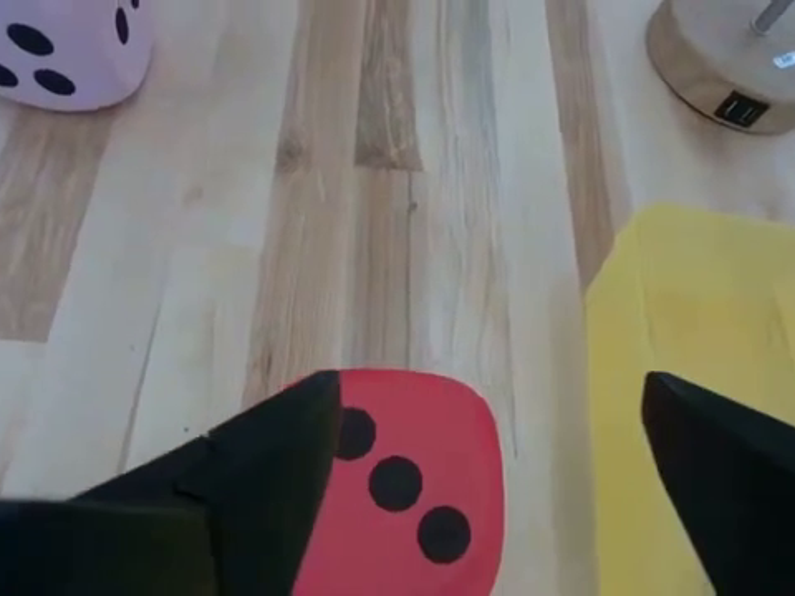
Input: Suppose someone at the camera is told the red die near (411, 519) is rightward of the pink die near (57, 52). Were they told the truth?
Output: yes
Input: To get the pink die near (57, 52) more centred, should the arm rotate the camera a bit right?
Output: no
